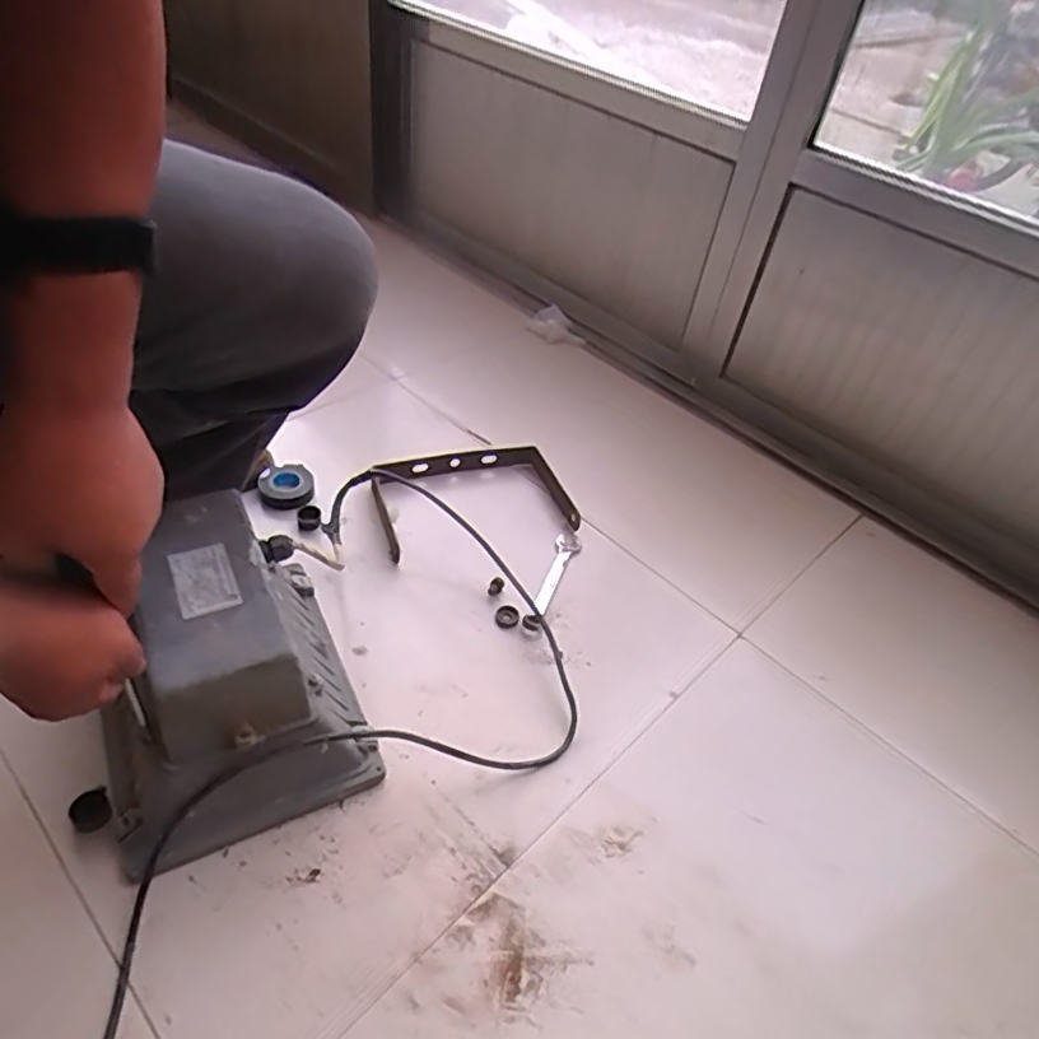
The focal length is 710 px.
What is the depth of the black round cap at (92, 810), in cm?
54.2
